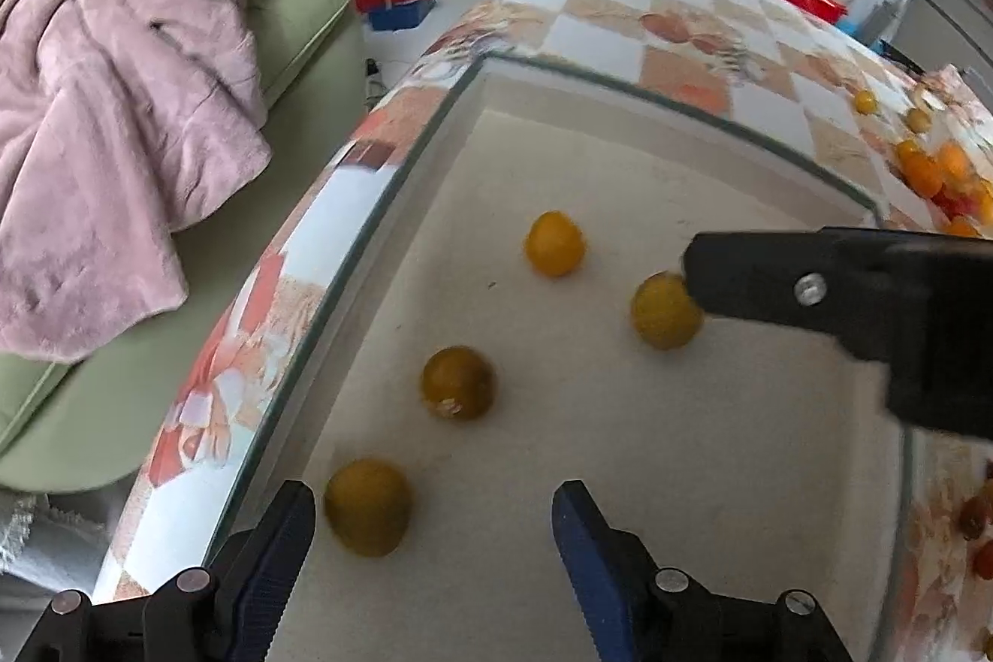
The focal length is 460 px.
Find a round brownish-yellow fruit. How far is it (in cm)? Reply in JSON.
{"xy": [367, 497], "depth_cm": 12.2}
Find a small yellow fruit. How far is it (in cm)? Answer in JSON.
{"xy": [668, 318], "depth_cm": 13.2}
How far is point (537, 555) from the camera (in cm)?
13.0
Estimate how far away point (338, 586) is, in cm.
13.1
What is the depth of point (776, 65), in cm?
23.4
